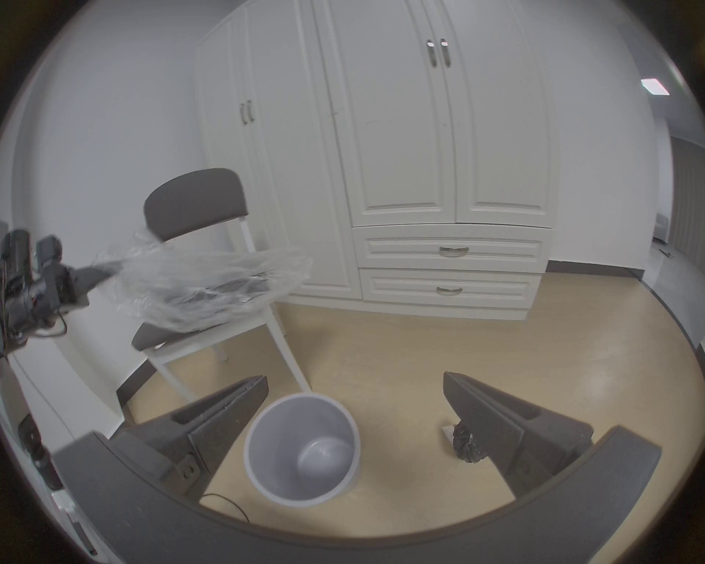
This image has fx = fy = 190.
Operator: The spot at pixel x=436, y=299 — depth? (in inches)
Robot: About 31.6 in.
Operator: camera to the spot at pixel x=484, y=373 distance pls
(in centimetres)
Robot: About 55.6 cm.
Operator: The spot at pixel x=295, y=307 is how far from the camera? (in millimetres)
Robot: About 1127 mm.
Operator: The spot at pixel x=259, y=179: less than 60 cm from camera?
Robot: No.
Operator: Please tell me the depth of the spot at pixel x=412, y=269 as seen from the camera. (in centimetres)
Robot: About 77.0 cm.
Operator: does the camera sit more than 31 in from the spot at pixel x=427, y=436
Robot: No.
